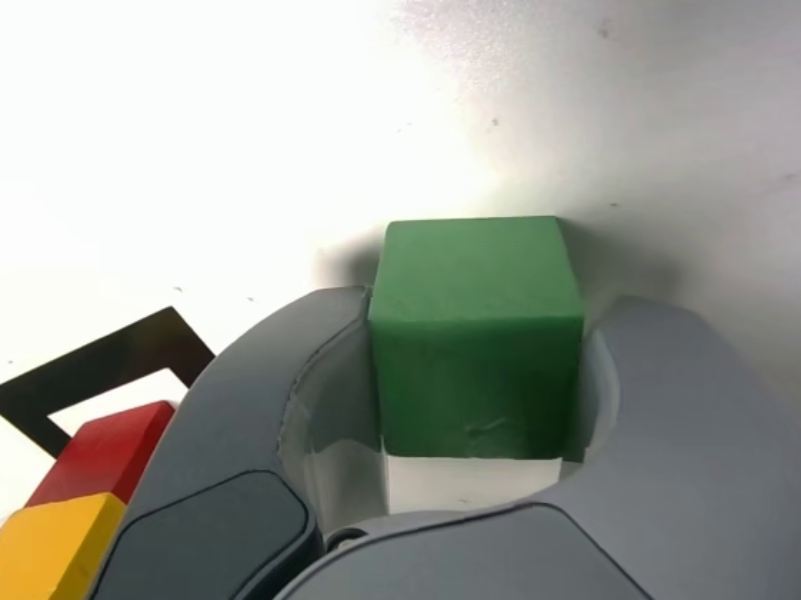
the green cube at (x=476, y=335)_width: 0.038 m
